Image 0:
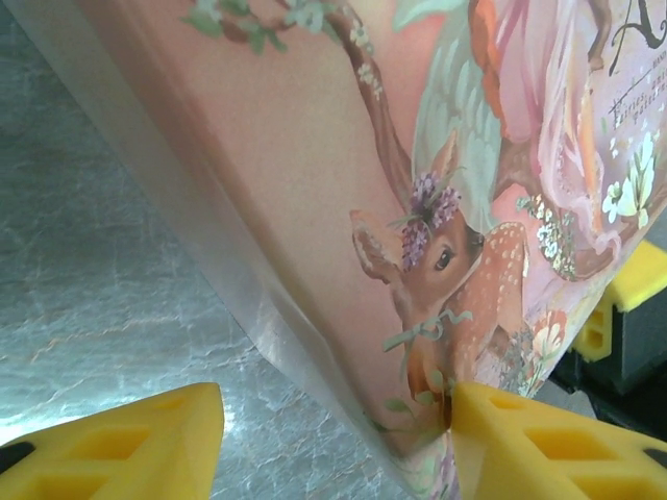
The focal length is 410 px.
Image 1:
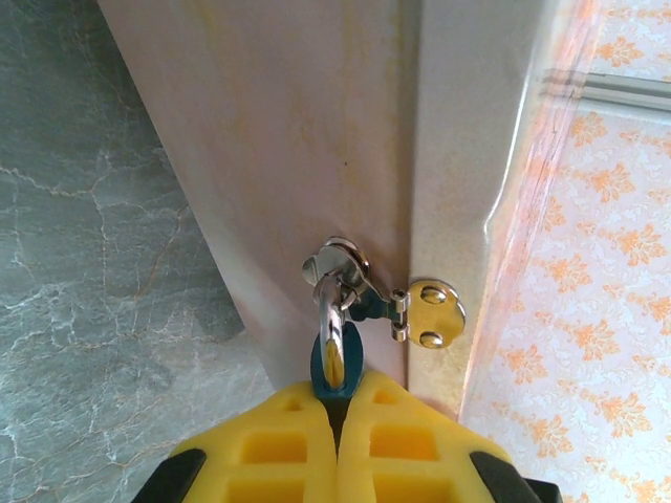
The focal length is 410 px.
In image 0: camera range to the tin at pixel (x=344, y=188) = 6.6 cm
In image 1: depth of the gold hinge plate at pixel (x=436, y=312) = 8.5 cm
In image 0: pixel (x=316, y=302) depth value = 6.7 cm
